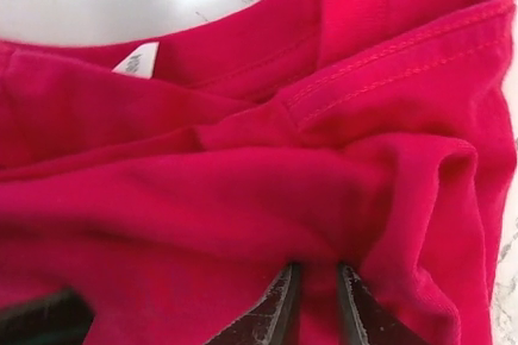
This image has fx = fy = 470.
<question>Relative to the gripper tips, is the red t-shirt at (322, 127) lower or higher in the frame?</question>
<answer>Higher.</answer>
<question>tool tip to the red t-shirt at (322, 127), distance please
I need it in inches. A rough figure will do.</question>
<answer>Roughly 2 inches.</answer>
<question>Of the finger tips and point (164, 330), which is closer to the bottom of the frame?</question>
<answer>Point (164, 330).</answer>
